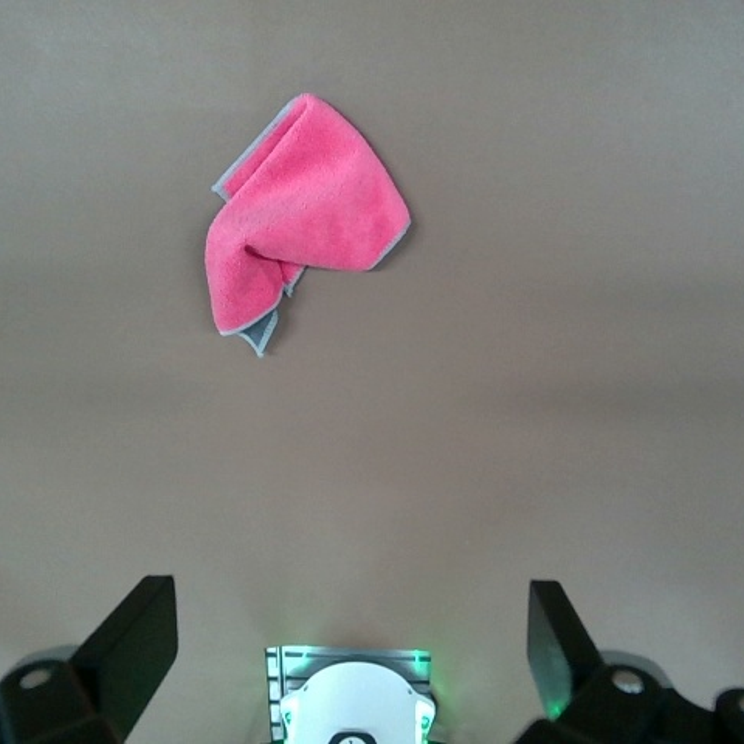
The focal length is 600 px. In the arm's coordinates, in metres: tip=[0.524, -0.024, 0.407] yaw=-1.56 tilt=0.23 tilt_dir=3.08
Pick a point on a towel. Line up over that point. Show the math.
Towel: at (312, 200)
Spot straight below the gripper: (387, 288)
Gap right in the picture ≈ -0.058 m
Gap up in the picture ≈ 0.081 m
Picture right, in the arm's axes = (cos(yaw), sin(yaw)) = (cos(-1.56), sin(-1.56)) = (0.011, -1.000)
Picture up, in the arm's axes = (-sin(yaw), cos(yaw)) = (1.000, 0.011)
Move = gap right · picture right + gap up · picture up = -0.058 · (0.011, -1.000) + 0.081 · (1.000, 0.011) = (0.080, 0.059) m
New position = tip + move = (0.524, -0.024) + (0.080, 0.059) = (0.604, 0.035) m
Distance to move = √(0.080² + 0.059²) = 0.099 m
Lined up before the move (within 0.02 m)? 0.099 ≥ 0.02, so no
